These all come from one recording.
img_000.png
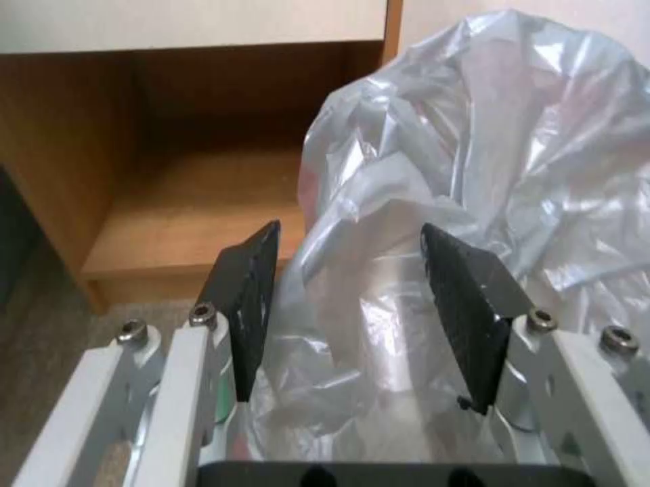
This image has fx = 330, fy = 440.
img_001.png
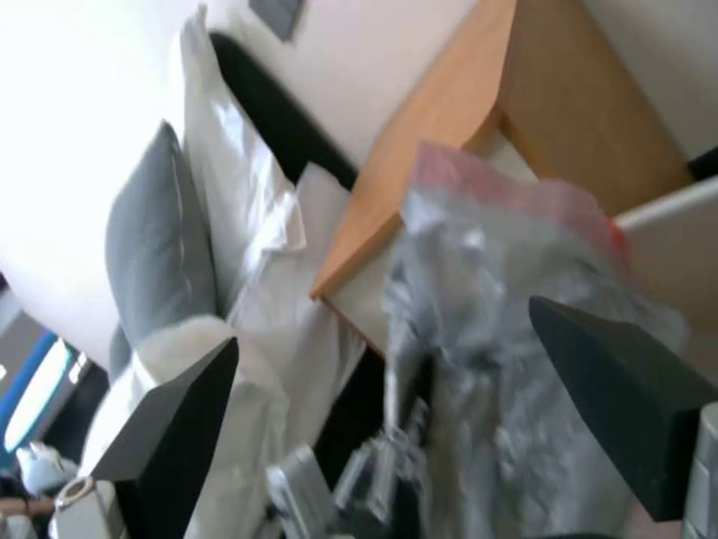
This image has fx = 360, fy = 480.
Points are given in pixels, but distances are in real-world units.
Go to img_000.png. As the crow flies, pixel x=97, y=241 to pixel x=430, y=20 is 60 cm.
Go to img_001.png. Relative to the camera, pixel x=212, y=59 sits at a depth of 74 cm.
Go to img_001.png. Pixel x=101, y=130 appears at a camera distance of 111 cm.
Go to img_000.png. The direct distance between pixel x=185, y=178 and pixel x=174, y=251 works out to 12 cm.
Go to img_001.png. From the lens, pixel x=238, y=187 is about 74 cm away.
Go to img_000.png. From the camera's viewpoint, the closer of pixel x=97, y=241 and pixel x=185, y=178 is pixel x=97, y=241.
